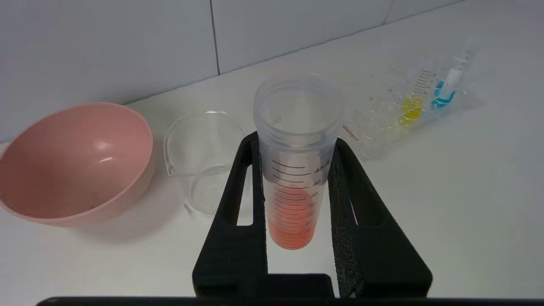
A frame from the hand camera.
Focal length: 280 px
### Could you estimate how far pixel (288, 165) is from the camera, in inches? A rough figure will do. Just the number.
4

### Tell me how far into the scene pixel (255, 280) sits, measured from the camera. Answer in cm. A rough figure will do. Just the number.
6

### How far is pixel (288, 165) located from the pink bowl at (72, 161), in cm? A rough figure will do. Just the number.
34

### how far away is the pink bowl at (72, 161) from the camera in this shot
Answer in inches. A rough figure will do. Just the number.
13

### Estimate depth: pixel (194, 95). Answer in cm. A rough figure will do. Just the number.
45

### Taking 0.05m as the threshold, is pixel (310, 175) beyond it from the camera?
yes

